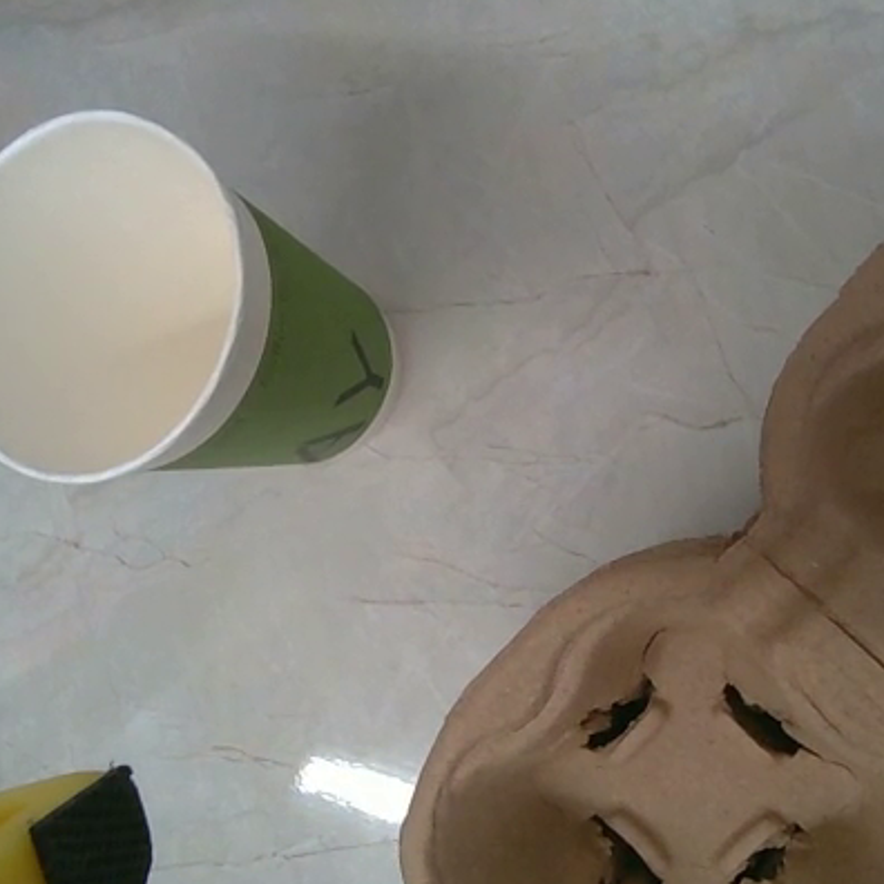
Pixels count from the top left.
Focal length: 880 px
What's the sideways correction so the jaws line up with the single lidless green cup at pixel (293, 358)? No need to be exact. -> Roughly 69 millimetres left.
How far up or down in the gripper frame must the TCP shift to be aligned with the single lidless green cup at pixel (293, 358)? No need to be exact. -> About 4 millimetres up.
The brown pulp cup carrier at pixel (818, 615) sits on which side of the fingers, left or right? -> My answer: right.
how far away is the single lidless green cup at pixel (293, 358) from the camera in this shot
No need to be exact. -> Somewhere near 219 millimetres.
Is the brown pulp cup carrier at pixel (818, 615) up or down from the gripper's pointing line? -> Move the gripper down.
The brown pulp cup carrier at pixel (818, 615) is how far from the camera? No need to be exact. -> Roughly 162 millimetres.
